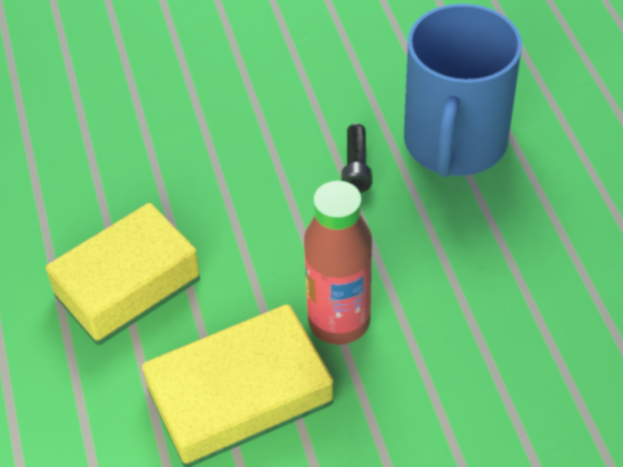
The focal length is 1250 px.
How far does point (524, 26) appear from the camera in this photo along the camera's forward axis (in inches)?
43.44

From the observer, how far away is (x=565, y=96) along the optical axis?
3.441 feet

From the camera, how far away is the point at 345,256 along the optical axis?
824mm

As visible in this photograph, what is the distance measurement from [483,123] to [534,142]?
8.2 centimetres

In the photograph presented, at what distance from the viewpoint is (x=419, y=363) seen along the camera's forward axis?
890 mm

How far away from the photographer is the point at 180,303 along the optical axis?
0.928 meters

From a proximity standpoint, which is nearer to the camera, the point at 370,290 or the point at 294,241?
the point at 370,290

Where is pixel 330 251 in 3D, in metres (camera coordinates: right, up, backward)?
(0.012, -0.012, -0.823)

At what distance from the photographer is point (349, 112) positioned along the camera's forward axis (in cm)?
104.4

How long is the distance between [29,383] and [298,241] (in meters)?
0.226

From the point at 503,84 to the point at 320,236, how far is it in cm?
21.0

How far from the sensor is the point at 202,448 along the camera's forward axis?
832 millimetres

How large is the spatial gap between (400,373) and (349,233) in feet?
0.416

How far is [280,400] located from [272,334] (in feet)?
0.177

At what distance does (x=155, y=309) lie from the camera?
3.031 feet

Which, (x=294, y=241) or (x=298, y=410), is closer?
(x=298, y=410)

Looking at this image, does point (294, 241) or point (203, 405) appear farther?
point (294, 241)

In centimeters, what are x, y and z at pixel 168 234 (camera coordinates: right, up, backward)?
(-10.5, -0.1, -92.0)

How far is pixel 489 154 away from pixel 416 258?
0.109 metres

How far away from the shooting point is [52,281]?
911 mm

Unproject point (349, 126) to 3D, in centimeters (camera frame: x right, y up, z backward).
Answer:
(3.1, 8.6, -101.0)
